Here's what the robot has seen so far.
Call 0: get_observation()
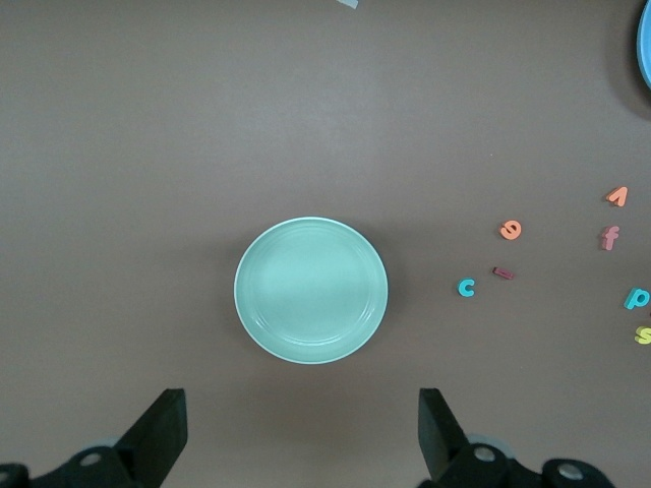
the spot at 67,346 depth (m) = 0.54
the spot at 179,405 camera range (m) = 0.15
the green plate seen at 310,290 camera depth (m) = 0.53
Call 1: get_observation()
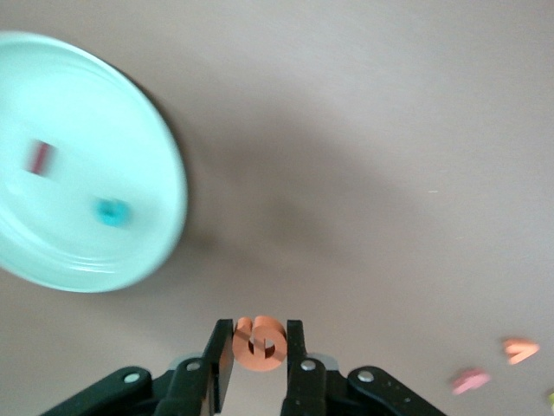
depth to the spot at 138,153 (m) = 0.26
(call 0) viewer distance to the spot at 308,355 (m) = 0.53
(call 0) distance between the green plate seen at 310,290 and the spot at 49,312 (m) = 0.36
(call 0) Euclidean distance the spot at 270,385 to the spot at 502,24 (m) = 0.56
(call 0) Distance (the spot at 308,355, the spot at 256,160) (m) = 0.27
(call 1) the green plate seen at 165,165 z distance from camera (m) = 0.25
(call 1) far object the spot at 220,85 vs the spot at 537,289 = spot at 537,289
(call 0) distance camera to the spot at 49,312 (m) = 0.53
